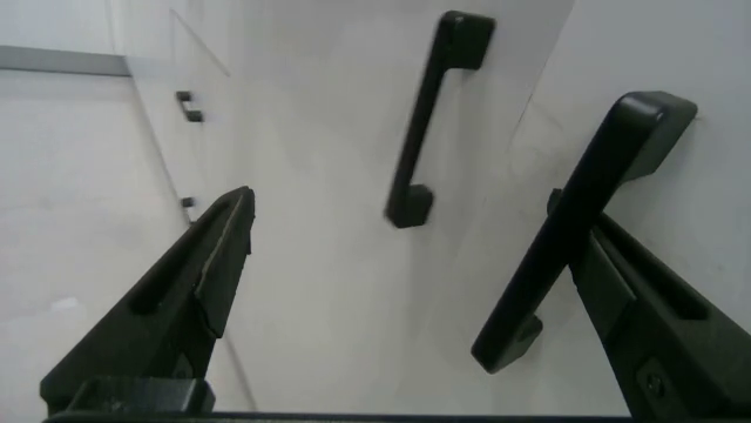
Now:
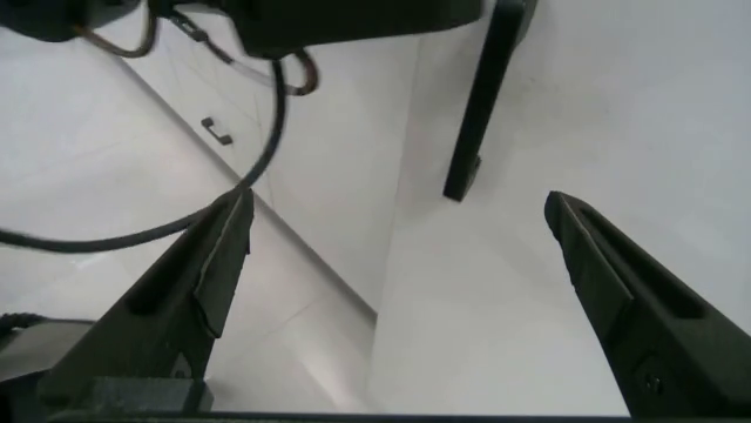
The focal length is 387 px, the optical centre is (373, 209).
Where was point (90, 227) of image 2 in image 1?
[18, 283]
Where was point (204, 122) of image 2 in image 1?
[182, 203]
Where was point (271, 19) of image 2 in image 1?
moved
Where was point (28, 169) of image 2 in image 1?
out of view
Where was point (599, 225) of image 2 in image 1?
on the gripper
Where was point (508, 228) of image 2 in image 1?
out of view
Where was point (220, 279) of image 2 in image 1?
on the gripper
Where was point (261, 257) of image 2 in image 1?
hidden
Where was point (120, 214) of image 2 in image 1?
[60, 276]
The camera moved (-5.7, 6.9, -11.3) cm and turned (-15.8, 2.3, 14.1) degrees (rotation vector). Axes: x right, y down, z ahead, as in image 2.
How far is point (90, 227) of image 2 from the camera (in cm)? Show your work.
In image 1: (18, 283)
Lens distortion: small
With the camera's turn undone = (18, 283) rotated by (15.8, -2.3, -14.1) degrees = (21, 262)
Parallax in x = 21 − 90 = -69 px
Pixels from centre = 21 − 373 = -352 px
Depth = (focal length × move right − pixels from centre × move ahead) ÷ parallax = (387 × (-5.7) − (-352) × (-11.3)) ÷ (-69) = (-2205.9 − 3977.6) ÷ (-69) = -6183.5 ÷ (-69) = 89.6 cm
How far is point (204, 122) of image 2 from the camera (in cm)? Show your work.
In image 1: (182, 203)
Lens distortion: small
With the camera's turn undone = (182, 203) rotated by (15.8, -2.3, -14.1) degrees = (148, 145)
Parallax in x = 148 − 204 = -56 px
Pixels from centre = 148 − 373 = -225 px
Depth = (focal length × move right − pixels from centre × move ahead) ÷ parallax = (387 × (-5.7) − (-225) × (-11.3)) ÷ (-56) = (-2205.9 − 2542.5) ÷ (-56) = -4748.4 ÷ (-56) = 84.8 cm
